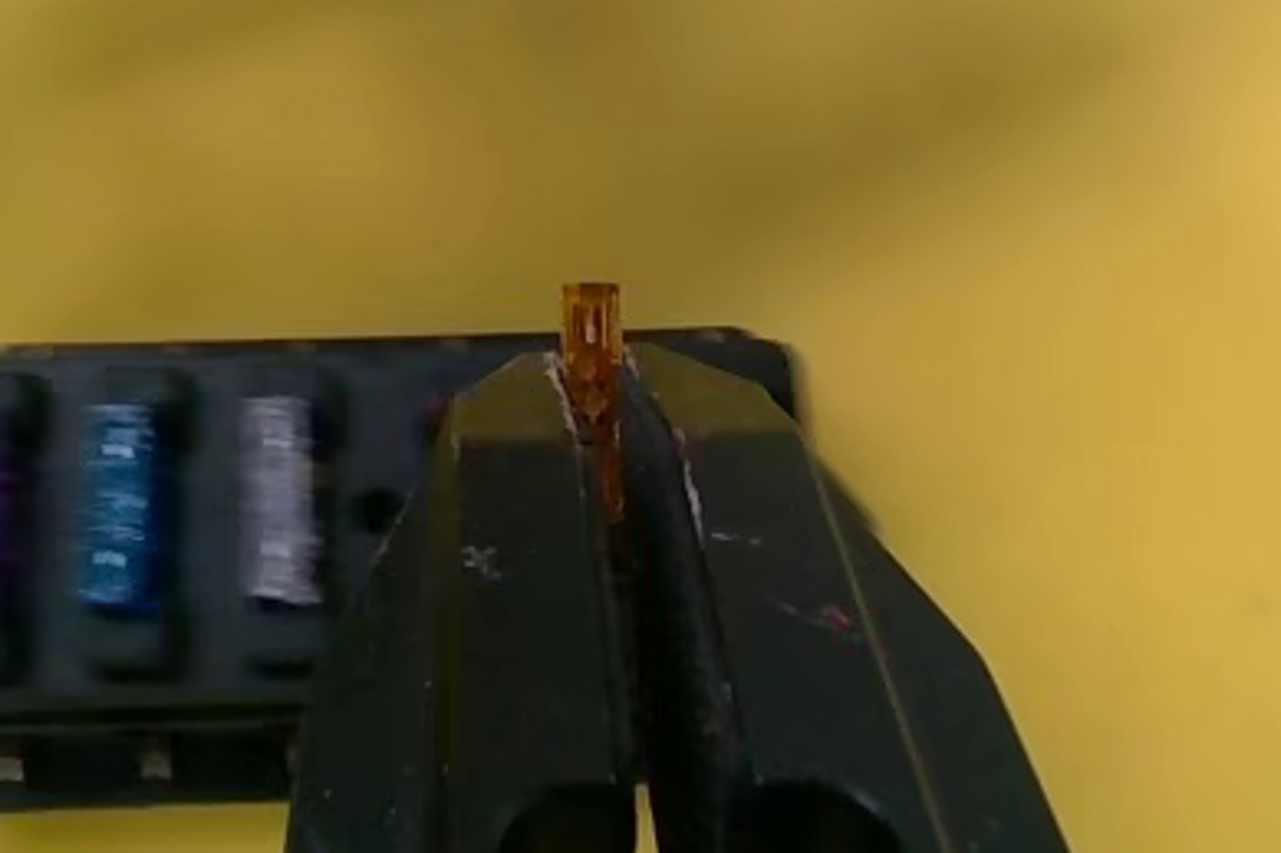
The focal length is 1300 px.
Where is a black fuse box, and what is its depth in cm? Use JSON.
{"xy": [67, 706], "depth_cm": 12.7}
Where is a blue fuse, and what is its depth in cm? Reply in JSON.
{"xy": [120, 531], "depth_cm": 12.8}
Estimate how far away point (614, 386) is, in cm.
8.9
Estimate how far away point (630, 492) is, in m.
0.081
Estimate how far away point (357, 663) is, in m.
0.065
